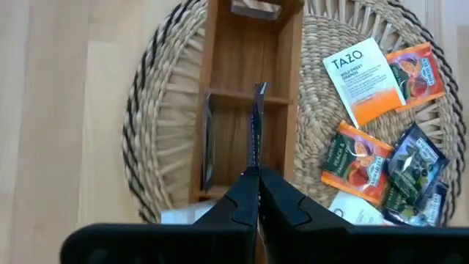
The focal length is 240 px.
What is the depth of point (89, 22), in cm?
21.5
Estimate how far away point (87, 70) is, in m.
0.212
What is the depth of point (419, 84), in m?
0.266
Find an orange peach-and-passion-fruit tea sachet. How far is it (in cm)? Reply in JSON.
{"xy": [354, 172], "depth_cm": 24.4}
